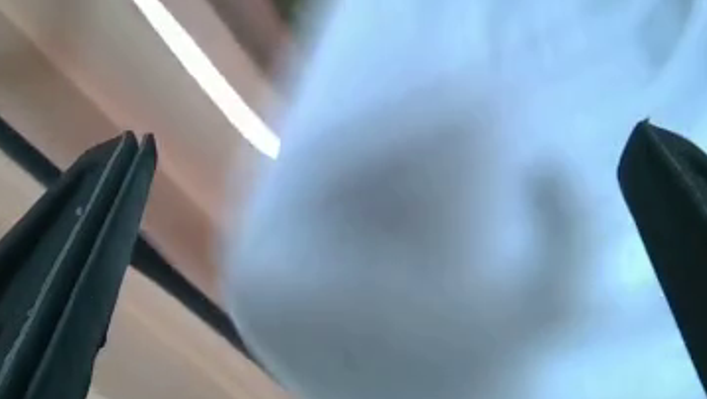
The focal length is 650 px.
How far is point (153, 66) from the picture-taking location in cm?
72.7

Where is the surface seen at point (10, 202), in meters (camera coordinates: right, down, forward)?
(-0.409, 0.004, 0.752)

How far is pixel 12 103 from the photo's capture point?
683 millimetres

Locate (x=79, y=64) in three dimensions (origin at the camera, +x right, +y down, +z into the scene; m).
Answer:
(-0.308, -0.152, 0.709)

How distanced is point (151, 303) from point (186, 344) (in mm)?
126

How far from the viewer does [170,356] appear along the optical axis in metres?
1.03

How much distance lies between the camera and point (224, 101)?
0.78 meters

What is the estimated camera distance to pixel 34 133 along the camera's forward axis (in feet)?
2.33

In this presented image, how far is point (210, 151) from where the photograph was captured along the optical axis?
83.1 cm

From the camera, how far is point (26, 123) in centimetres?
70.0

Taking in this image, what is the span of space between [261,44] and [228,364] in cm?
59.6

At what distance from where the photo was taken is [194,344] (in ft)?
3.45

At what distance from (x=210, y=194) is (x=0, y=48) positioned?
1.059ft

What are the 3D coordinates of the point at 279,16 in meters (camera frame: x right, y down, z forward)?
(-0.090, -0.218, 0.761)

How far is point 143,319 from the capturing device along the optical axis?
0.95m

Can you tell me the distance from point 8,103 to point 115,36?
13.5 centimetres

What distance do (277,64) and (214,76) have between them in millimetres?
81
